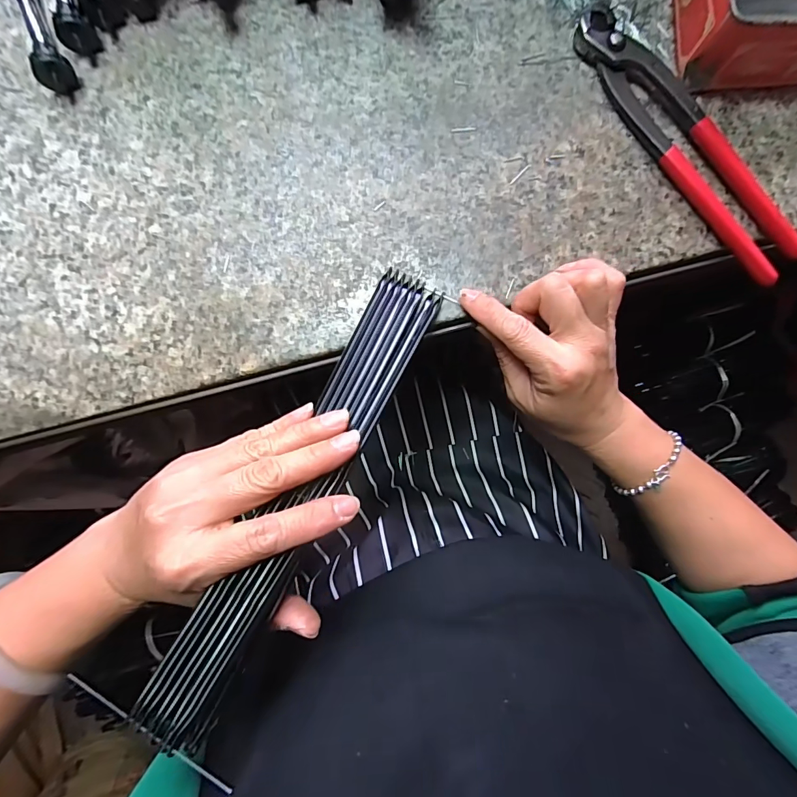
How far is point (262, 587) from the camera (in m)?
0.21
